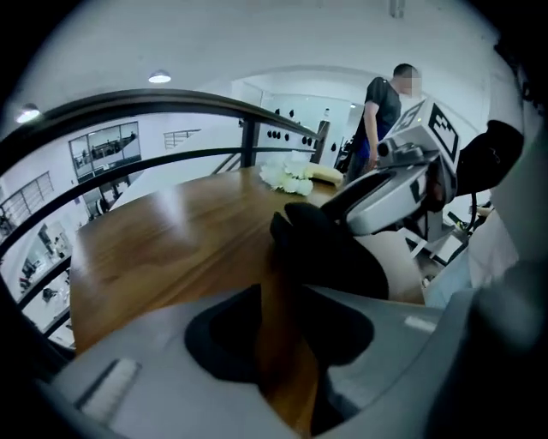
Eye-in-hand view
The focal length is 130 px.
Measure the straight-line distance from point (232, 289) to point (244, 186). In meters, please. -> about 0.273 meters
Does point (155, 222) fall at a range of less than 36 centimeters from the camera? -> yes
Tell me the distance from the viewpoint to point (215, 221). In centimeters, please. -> about 20.3 centimeters
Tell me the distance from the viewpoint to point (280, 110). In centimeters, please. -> about 314.2 centimeters
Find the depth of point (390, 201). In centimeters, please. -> about 7.9 centimeters
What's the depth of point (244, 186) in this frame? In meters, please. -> about 0.337 meters
